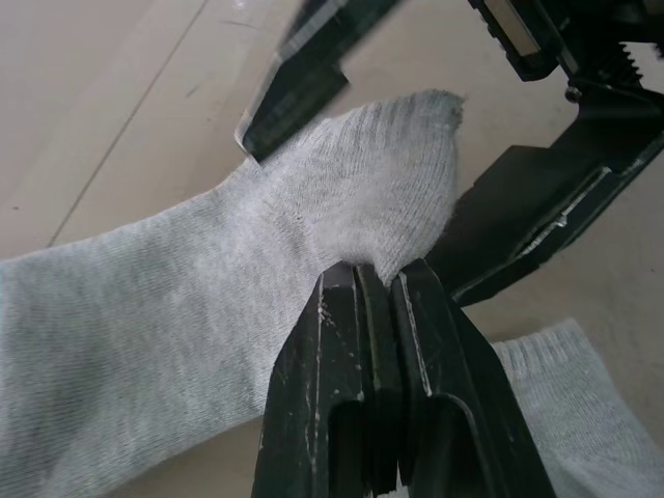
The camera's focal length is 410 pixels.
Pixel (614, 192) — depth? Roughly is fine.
roughly 10 cm
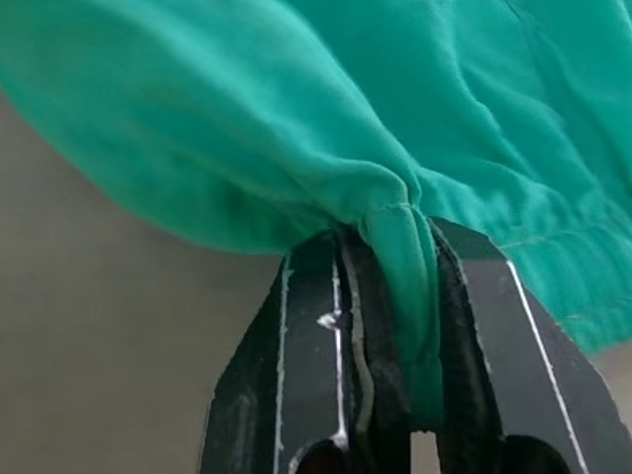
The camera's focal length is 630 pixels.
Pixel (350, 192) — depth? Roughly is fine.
roughly 9 cm
